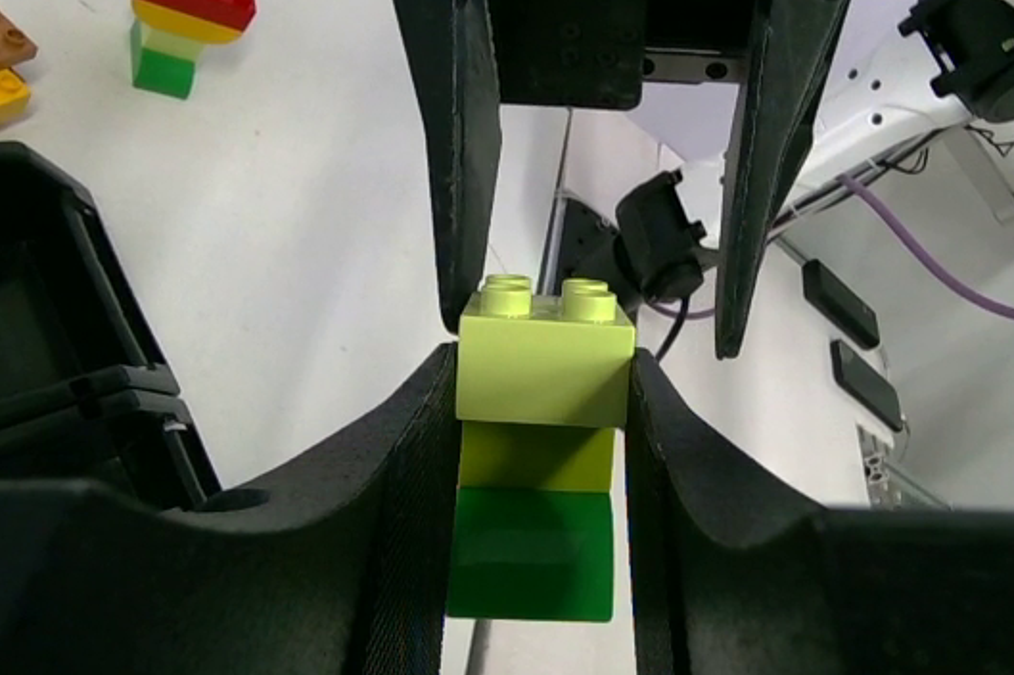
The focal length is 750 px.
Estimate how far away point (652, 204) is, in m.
0.571
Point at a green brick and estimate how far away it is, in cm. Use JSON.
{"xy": [160, 73], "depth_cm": 46.6}
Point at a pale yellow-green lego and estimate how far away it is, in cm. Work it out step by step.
Location: (543, 357)
Edge pixels: (458, 347), (631, 356)
Size in the image = sqrt((631 - 458)^2 + (356 - 347)^2) = 173 px
Real size: about 3.1 cm
Distance = focal length * real size / size in the image = 750 * 3.1 / 173 = 13.4 cm
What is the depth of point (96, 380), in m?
0.299
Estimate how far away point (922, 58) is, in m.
0.458
